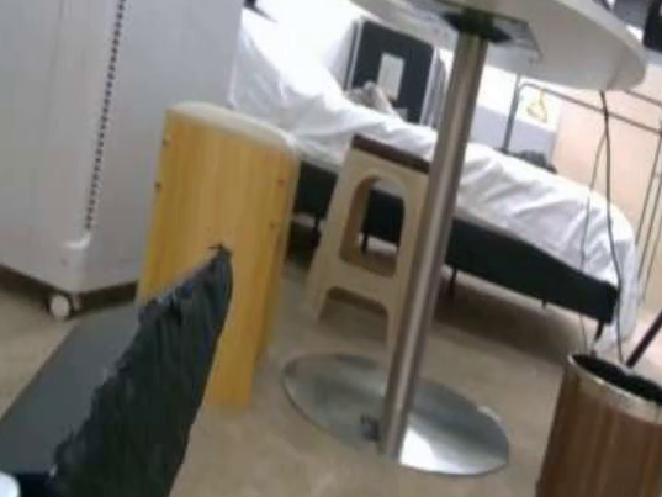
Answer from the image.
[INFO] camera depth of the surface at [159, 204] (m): 1.06
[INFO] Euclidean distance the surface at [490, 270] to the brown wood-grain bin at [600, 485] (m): 1.26
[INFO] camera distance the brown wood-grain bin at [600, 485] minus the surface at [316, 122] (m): -1.41
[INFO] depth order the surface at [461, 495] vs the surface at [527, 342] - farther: surface at [527, 342]
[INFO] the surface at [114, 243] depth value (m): 1.29
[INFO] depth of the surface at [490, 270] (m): 2.07
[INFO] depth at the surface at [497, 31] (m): 1.20
